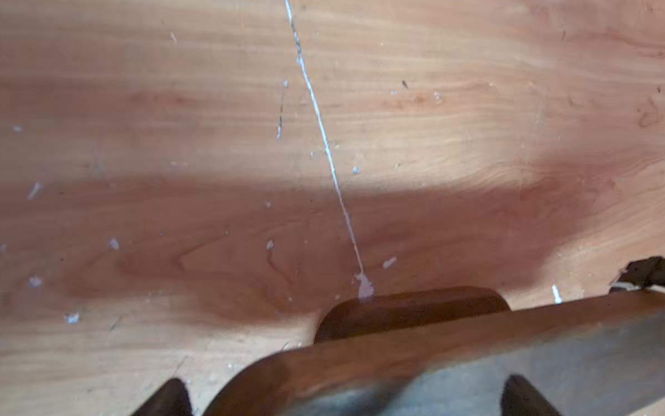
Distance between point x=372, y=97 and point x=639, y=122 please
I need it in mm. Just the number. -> 339
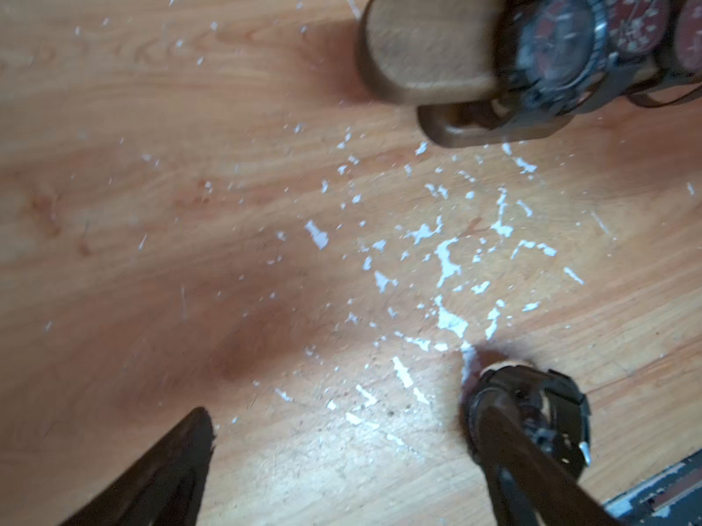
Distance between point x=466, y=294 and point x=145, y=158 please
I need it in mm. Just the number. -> 235
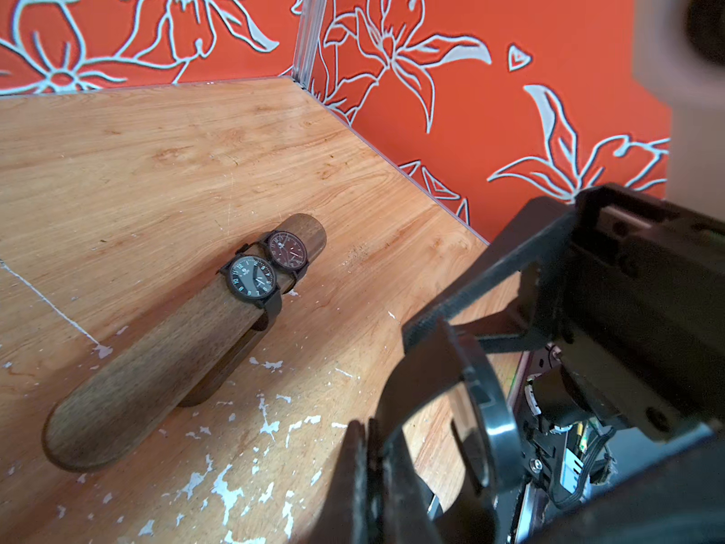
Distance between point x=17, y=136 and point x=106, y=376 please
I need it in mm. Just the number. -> 371
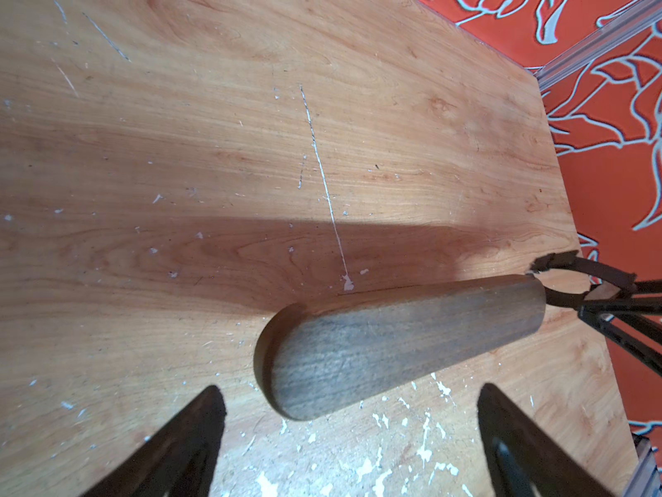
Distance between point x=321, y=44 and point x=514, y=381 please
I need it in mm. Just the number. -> 425
